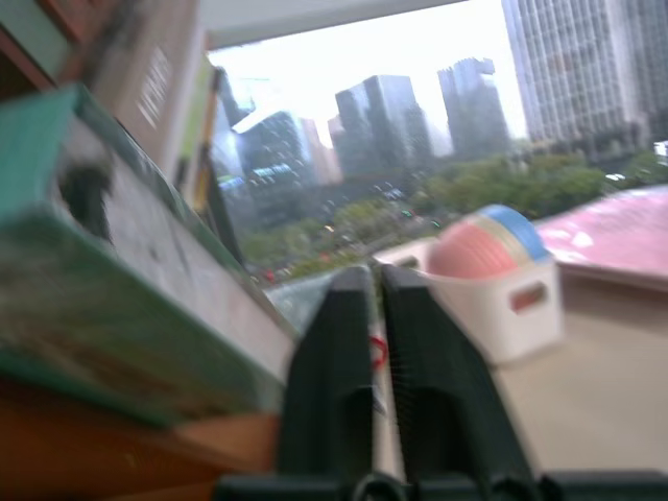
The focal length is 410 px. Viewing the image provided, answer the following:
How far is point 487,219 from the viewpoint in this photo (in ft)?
1.316

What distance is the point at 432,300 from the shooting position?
0.248 feet

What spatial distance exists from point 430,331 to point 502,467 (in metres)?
0.022

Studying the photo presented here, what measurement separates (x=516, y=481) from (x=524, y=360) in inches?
13.80

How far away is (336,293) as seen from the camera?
7.8 centimetres

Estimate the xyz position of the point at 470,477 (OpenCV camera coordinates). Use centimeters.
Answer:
(1.9, 3.2, 5.8)

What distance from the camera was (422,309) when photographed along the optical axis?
0.074m

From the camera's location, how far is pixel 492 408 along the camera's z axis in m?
0.064

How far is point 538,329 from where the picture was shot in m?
0.367

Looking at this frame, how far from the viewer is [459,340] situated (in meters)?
0.068

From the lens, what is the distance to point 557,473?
57 mm

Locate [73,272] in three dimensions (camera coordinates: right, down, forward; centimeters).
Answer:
(-6.3, 0.5, 9.9)

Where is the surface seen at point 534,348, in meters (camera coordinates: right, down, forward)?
(0.182, 0.085, 0.370)

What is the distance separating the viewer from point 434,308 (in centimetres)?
7.4
